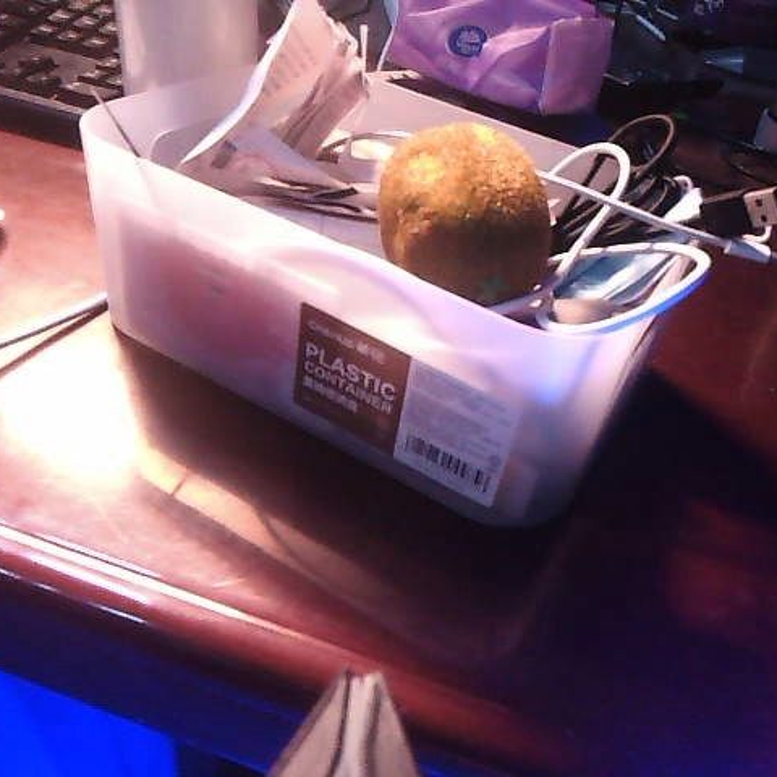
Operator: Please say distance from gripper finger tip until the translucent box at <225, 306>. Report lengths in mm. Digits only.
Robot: 200
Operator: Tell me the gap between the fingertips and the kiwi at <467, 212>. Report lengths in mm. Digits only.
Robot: 171
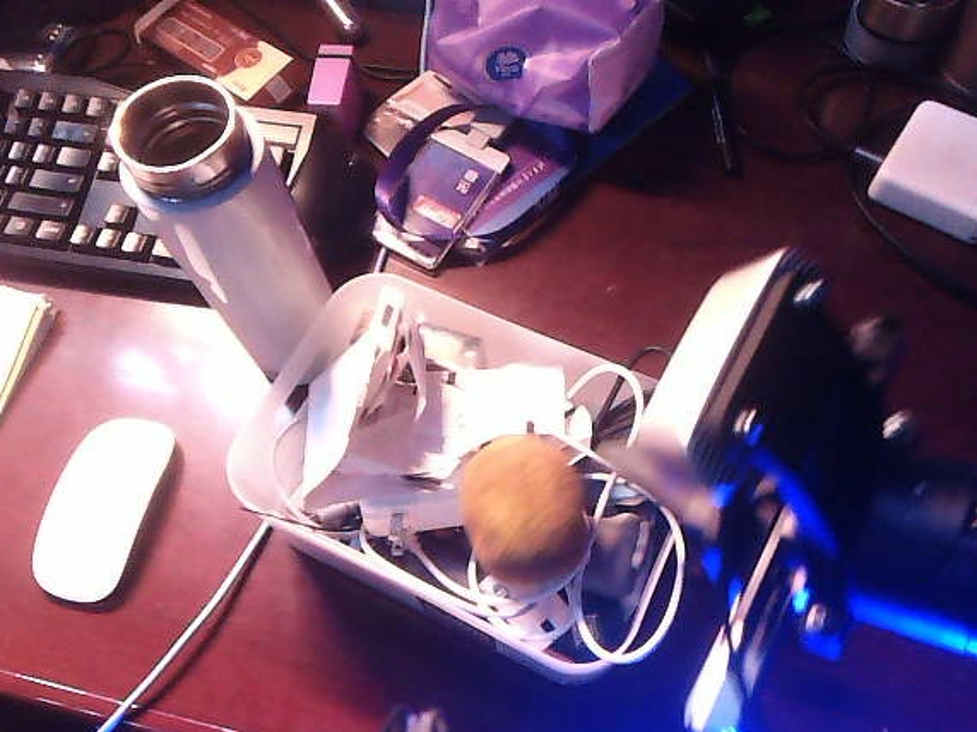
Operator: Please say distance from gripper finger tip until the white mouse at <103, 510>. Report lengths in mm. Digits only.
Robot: 439
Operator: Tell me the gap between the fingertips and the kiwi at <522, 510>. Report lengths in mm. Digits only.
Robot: 261
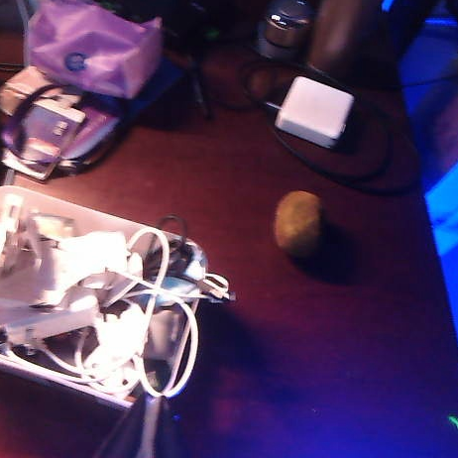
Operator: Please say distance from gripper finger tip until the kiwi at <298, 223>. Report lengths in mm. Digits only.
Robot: 391
